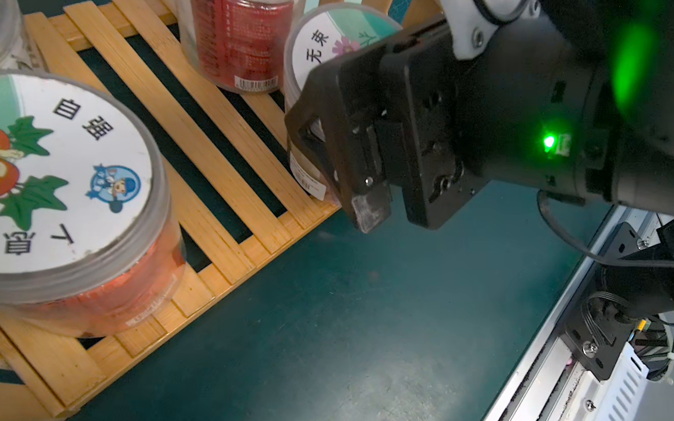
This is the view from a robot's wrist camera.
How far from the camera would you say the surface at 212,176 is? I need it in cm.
25.1 centimeters.
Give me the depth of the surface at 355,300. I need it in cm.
Its depth is about 25.8 centimeters.
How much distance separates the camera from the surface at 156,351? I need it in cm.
21.3 centimeters or so.
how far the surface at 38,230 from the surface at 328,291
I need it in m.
Around 0.164 meters.
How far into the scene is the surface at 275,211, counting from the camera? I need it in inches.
Around 10.3 inches.
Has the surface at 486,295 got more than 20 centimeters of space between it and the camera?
Yes.
